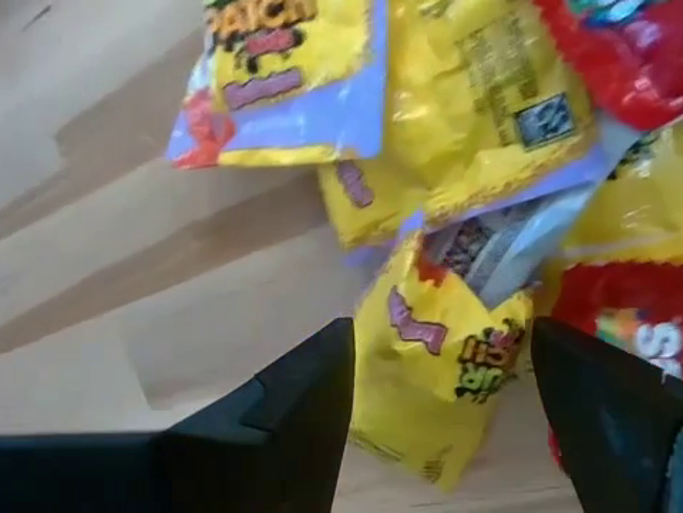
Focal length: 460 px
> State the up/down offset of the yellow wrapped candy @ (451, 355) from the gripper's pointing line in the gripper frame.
down 0.3 centimeters
